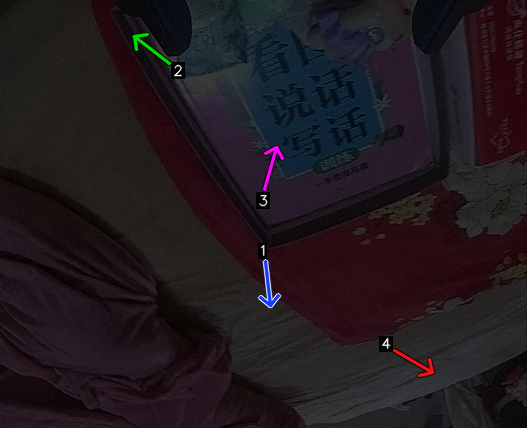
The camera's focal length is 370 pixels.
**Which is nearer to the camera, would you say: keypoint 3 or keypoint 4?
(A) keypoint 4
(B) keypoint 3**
(B)

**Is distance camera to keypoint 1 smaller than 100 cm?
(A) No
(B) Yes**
(B)

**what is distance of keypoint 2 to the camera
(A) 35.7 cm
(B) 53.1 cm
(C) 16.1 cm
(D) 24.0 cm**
(D)

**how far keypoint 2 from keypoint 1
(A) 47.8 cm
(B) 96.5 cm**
(A)

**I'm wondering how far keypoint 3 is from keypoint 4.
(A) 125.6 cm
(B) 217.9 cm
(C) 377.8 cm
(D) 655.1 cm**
(A)

